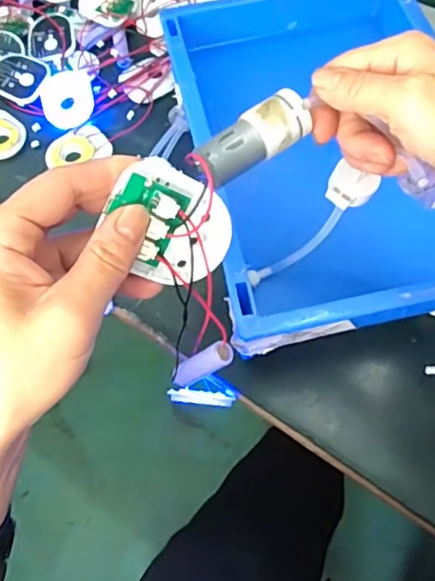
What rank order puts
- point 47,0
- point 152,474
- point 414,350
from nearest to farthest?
point 414,350 → point 47,0 → point 152,474

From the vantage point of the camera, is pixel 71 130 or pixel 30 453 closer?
pixel 71 130

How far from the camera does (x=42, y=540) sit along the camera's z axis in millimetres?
1153

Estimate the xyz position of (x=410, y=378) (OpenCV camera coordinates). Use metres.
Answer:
(0.137, 0.061, 0.416)

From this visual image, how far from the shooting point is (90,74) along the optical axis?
55.0 centimetres

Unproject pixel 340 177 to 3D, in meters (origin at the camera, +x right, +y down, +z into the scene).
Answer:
(0.071, -0.067, 0.330)

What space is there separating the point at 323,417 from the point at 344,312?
9.2 cm

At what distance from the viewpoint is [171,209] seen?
0.238 m

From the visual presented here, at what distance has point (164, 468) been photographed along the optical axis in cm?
115.6

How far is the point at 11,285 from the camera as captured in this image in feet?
0.680

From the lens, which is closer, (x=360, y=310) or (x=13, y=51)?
(x=360, y=310)

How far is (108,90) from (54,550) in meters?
0.943

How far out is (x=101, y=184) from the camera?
23.3cm

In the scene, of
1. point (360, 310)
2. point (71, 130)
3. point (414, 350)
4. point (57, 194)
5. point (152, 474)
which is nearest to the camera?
point (57, 194)

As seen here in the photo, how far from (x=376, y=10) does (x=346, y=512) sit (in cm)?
92.2

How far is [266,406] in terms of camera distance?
0.418 metres

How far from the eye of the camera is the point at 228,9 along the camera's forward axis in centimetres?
48.5

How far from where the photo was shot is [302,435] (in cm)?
40.9

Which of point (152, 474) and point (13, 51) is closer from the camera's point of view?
point (13, 51)

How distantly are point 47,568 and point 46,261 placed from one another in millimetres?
1070

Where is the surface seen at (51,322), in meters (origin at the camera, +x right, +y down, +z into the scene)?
(-0.060, 0.011, 0.206)

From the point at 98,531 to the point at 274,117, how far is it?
1.059 meters

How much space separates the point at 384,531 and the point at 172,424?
17.44 inches
